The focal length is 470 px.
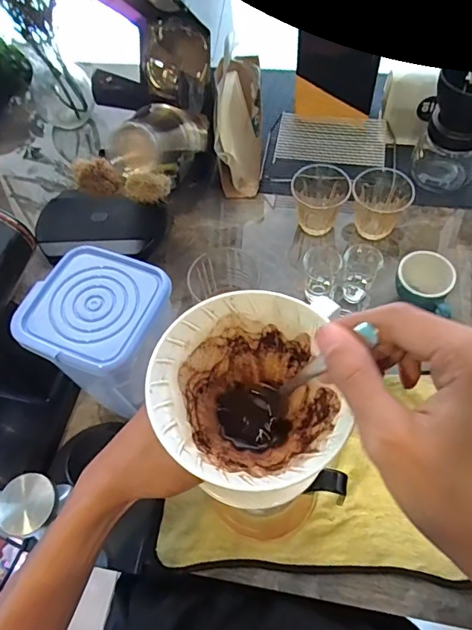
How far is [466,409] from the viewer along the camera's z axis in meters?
0.18

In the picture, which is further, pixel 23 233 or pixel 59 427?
pixel 59 427

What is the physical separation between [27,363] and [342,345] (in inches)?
17.59

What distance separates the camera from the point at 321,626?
39.8 cm

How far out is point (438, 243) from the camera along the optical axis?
615 millimetres

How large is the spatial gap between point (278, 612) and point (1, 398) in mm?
372

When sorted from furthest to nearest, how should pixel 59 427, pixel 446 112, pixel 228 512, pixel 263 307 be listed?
1. pixel 446 112
2. pixel 59 427
3. pixel 228 512
4. pixel 263 307

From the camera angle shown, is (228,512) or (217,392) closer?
(217,392)

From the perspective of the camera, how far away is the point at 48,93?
750mm

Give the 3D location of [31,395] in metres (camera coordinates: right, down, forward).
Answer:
(-0.237, 0.093, 0.540)

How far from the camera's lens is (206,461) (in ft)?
0.80

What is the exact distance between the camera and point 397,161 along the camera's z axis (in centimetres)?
70.8

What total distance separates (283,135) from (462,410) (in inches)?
23.03

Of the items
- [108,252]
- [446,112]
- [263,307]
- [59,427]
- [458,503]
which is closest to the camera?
[458,503]

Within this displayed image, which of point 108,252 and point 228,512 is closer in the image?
point 108,252

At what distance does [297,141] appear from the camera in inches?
26.74

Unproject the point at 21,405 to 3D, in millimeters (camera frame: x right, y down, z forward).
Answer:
(-247, 104, 536)

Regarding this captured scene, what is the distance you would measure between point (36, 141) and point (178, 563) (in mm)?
838

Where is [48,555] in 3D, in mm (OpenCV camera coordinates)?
(-116, 149, 288)

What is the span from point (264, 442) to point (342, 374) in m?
0.10

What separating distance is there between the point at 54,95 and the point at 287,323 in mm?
675

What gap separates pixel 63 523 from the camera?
292 millimetres

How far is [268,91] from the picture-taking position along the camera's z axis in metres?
0.71
